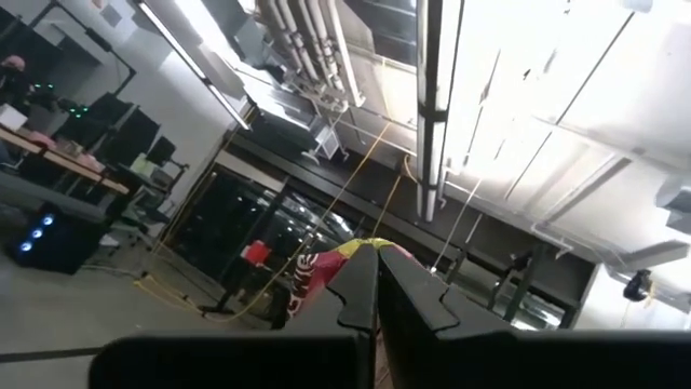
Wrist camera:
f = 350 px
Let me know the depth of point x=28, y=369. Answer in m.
1.8
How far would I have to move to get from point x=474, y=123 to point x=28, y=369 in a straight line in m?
3.5
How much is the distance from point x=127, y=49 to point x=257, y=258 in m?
2.9
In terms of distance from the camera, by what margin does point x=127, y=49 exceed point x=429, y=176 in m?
0.9
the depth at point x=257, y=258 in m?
4.5
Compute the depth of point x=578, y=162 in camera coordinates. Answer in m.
2.9
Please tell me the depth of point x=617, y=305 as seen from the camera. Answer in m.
3.4
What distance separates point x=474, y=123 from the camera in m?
3.2
